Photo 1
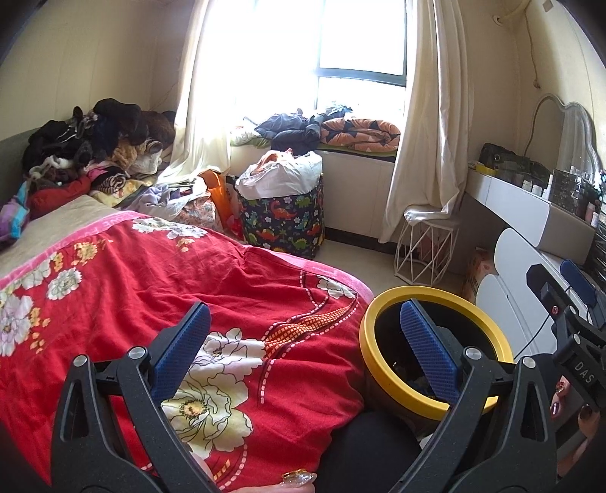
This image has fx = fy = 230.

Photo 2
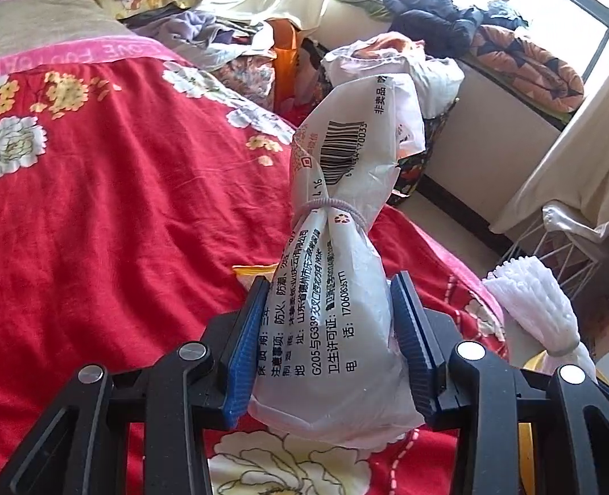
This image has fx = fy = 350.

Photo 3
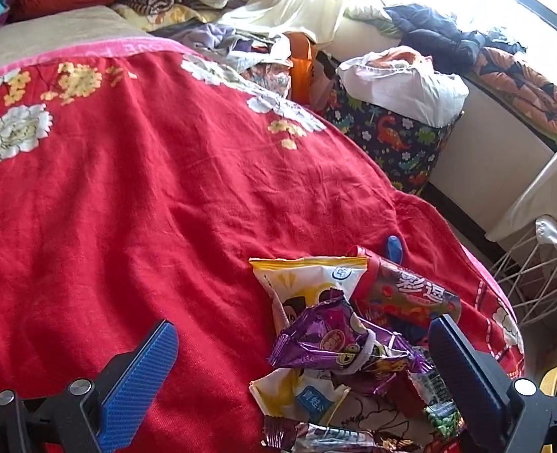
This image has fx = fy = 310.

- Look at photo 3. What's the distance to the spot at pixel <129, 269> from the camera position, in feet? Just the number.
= 0.5
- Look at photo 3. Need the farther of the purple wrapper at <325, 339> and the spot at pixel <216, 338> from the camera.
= spot at pixel <216, 338>
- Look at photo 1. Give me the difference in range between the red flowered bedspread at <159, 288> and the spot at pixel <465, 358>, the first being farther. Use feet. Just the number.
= 0.9
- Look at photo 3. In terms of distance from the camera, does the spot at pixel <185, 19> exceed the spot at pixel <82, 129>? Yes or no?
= yes
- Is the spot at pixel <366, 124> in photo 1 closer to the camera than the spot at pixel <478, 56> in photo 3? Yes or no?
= no
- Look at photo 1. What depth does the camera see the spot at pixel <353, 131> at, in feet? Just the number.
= 4.6
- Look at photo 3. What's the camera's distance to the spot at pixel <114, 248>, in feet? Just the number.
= 0.5
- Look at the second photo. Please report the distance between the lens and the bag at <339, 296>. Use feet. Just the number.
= 0.3
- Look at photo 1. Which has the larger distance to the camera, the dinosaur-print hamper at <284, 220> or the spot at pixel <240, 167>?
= spot at pixel <240, 167>
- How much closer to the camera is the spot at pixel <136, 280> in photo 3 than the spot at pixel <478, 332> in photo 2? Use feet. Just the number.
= 0.6
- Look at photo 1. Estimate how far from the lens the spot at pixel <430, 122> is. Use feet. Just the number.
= 3.4
